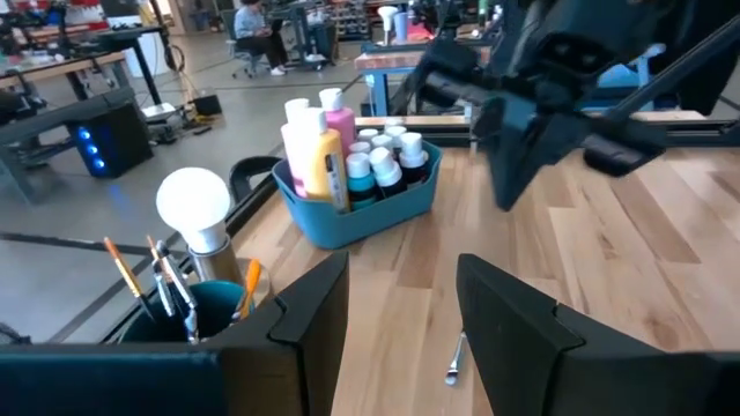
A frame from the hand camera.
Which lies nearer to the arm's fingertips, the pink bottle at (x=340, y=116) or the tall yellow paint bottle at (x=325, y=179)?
The tall yellow paint bottle.
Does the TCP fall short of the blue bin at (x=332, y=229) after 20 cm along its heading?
Yes.
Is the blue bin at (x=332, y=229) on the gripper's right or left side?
Left.
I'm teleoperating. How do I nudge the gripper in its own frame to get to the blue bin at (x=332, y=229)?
Left by 5.7 cm, down by 11.3 cm, forward by 30.4 cm.
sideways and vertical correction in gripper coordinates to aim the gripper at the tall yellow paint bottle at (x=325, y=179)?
Left by 6.3 cm, down by 5.4 cm.
